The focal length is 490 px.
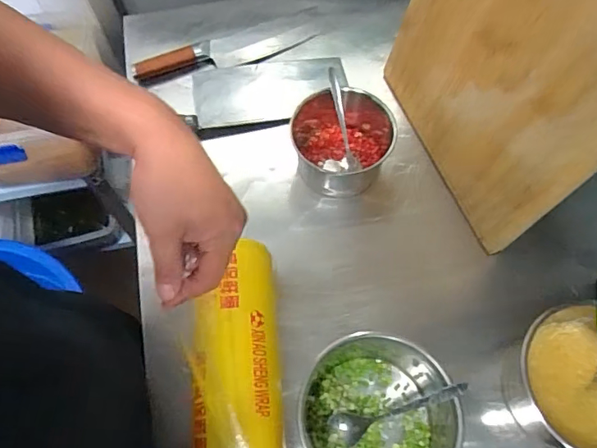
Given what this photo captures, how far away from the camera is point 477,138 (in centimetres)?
59.0

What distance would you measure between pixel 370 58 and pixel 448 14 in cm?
20.0

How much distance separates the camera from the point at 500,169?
567 mm

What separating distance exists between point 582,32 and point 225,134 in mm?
464

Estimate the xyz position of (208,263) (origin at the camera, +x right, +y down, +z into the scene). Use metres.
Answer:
(-0.066, 0.029, 0.356)

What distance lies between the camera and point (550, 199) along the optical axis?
0.513 meters

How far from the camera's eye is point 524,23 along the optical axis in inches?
18.78

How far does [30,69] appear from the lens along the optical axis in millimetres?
334

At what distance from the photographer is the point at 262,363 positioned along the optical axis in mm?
496

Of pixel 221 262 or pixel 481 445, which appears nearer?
pixel 221 262

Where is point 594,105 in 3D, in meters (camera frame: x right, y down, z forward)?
(0.260, -0.104, 0.437)

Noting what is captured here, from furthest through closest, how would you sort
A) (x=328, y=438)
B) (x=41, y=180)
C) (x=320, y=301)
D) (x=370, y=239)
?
(x=41, y=180) → (x=370, y=239) → (x=320, y=301) → (x=328, y=438)

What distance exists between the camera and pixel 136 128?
0.336 metres

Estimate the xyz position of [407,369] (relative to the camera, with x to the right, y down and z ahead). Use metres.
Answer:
(0.125, 0.168, 0.567)

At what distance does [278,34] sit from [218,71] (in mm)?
131

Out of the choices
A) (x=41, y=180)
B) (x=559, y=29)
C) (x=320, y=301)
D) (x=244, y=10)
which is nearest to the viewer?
(x=559, y=29)

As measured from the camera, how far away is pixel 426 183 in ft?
2.224

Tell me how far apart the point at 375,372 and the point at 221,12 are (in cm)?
61.9

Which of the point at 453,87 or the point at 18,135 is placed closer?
the point at 453,87

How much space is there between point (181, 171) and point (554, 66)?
0.362 m

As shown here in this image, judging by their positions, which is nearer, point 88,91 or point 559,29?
point 88,91

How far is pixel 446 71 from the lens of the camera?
607mm

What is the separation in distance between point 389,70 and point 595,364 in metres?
0.465
